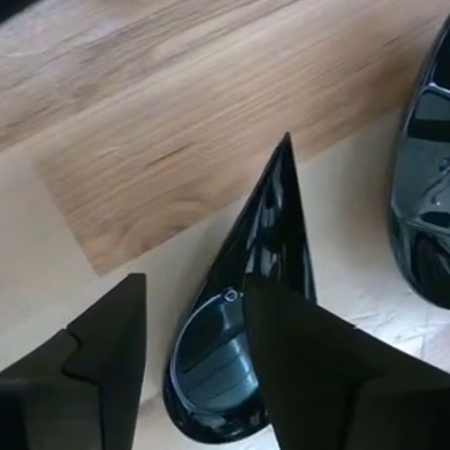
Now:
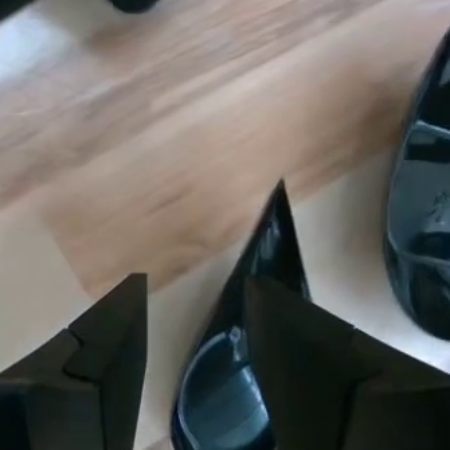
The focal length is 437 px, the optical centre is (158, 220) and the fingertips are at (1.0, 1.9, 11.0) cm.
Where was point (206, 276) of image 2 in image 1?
[204, 234]
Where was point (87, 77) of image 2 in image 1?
[88, 17]
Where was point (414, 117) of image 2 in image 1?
[427, 77]
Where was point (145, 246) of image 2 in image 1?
[143, 201]
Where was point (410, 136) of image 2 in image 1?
[420, 98]
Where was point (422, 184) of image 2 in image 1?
[428, 150]
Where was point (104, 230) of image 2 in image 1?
[100, 182]
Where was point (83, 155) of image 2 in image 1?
[82, 101]
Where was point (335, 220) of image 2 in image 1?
[339, 183]
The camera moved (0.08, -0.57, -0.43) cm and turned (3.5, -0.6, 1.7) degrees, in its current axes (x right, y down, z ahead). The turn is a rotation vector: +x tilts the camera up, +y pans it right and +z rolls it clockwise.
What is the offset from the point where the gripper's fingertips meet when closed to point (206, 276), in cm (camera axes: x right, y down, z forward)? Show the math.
In image 1: (204, 234)
Lens distortion: small
Without the rotation = (204, 234) rotated by (-3.5, 0.6, -1.7) degrees = (210, 259)
Shift in y = 259 - 276 = -17 px
Pixels from centre = 259 - 220 = 39 px
Depth = (focal length * move down - pixels from centre * move ahead) / shift = (437 * (-0.57) - 39 * (-0.43)) / (-17) = (-249.09 - (-16.77)) / (-17) = -232.32 / (-17) = 13.7 cm
Right of the camera = (x - centre x) * depth / focal length = (206 - 158) * 13.7 / 437 = 1.5 cm
Down from the camera = (y - centre y) * depth / focal length = (276 - 220) * 13.7 / 437 = 1.8 cm
From the fingertips = (right, down, depth) - fingertips = (1.5, 1.8, 13.7) - (1.0, 1.9, 11.0) = (0.5, -0.1, 2.7) cm
Between the fingers? no
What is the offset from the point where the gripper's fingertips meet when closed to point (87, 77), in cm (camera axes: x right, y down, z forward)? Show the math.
In image 1: (88, 17)
Lens distortion: small
Without the rotation = (88, 17) rotated by (-3.5, 0.6, -1.7) degrees = (89, 51)
Shift in y = 51 - 77 = -26 px
Pixels from centre = 51 - 220 = -169 px
Depth = (focal length * move down - pixels from centre * move ahead) / shift = (437 * (-0.57) - (-169) * (-0.43)) / (-26) = (-249.09 - 72.67) / (-26) = -321.76 / (-26) = 12.4 cm
Right of the camera = (x - centre x) * depth / focal length = (87 - 158) * 12.4 / 437 = -2.0 cm
Down from the camera = (y - centre y) * depth / focal length = (77 - 220) * 12.4 / 437 = -4.1 cm
From the fingertips = (right, down, depth) - fingertips = (-2.0, -4.1, 12.4) - (1.0, 1.9, 11.0) = (-3.0, -6.0, 1.4) cm
Between the fingers? no
